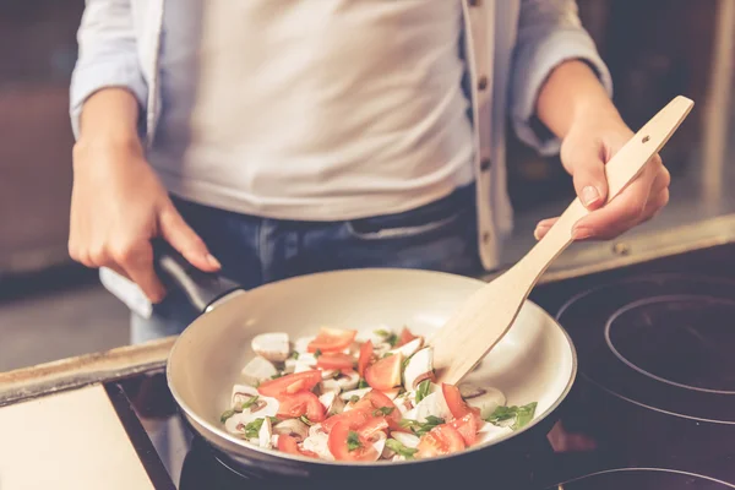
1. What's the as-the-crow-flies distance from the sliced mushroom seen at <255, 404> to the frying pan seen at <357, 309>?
approx 149 millimetres
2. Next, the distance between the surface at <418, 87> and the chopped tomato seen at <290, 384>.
Roughly 295 millimetres.
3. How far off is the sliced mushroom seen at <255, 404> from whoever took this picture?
Somewhere near 817 millimetres.
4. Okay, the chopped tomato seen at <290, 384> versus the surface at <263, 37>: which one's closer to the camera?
The chopped tomato seen at <290, 384> is nearer.
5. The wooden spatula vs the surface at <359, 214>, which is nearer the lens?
Should be the wooden spatula.
